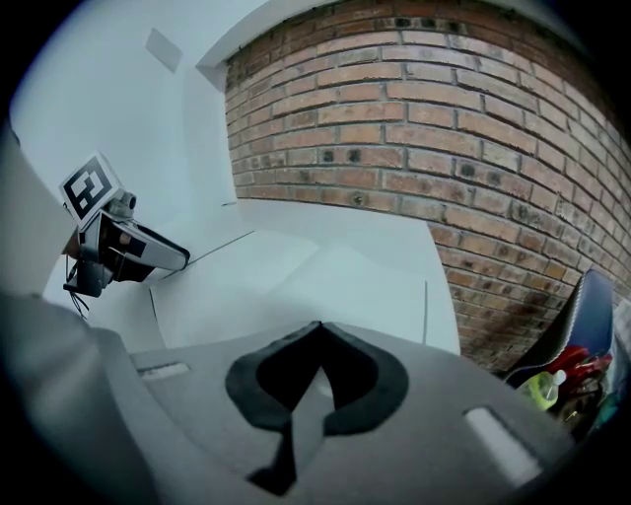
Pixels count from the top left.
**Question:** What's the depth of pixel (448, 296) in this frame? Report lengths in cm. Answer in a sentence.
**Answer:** It's about 13.7 cm away.

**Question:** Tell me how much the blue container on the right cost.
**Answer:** I can't tell its cost from a photo.

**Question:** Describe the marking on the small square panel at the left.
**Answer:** A black-and-white blocky marker pattern

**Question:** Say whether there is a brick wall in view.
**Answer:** Yes, there is.

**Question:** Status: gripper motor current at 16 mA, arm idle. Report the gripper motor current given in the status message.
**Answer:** 16 mA

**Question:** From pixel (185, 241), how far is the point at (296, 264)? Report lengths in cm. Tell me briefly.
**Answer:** Roughly 28.7 cm.

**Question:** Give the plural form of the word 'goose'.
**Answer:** The plural of 'goose' is 'geese'.

